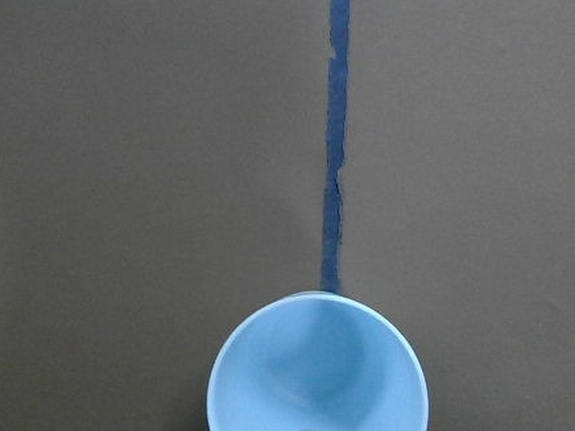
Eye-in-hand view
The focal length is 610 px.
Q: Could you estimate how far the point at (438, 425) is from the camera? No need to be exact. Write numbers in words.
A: Two hundred ninety-seven millimetres
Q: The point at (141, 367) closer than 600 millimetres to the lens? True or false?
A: True
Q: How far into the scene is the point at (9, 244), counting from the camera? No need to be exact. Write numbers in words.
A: Three hundred one millimetres
